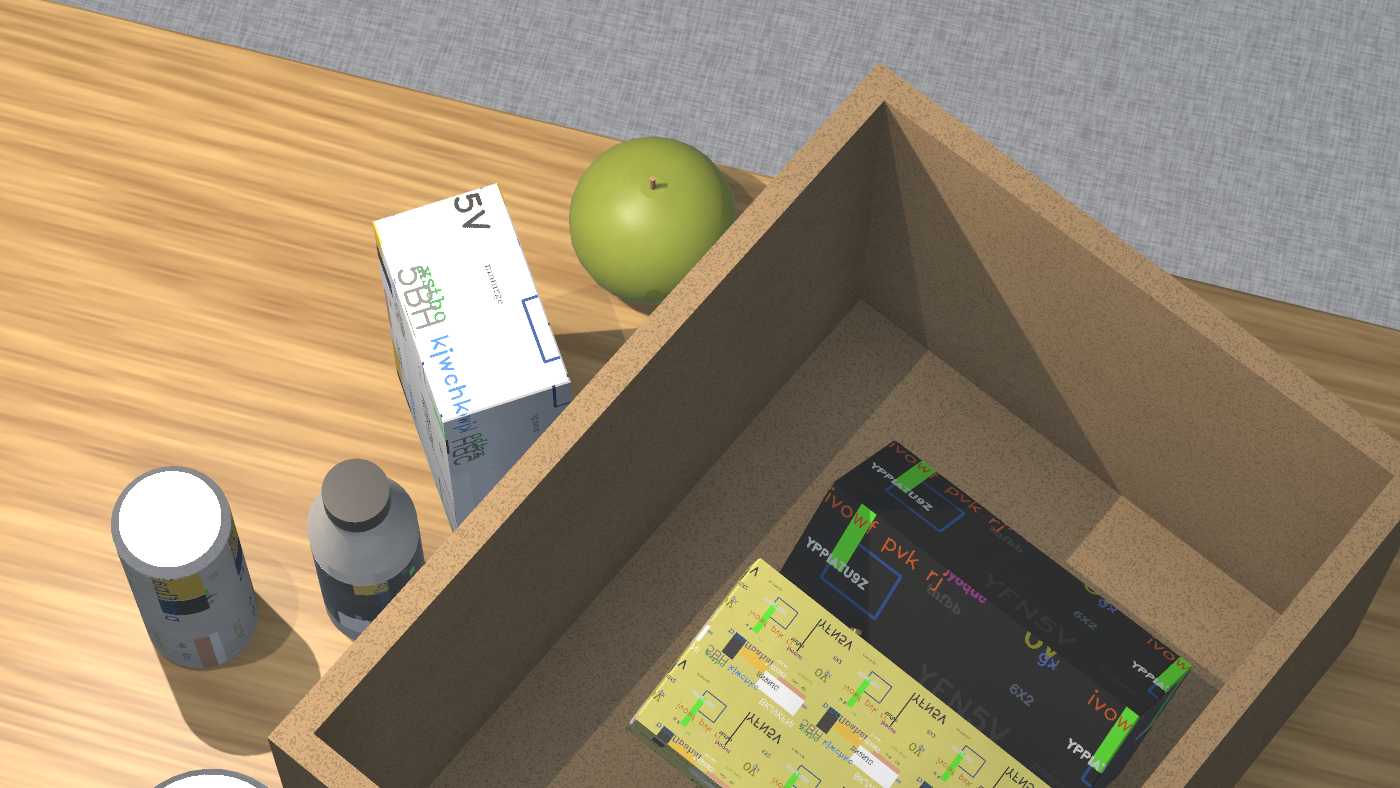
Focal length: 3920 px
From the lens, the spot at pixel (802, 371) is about 1.89 m away.
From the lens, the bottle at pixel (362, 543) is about 1.74 m away.
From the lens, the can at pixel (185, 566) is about 1.71 m away.
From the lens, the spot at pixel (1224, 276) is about 2.69 m away.
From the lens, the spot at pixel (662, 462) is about 1.79 m away.
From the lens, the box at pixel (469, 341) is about 1.71 m away.
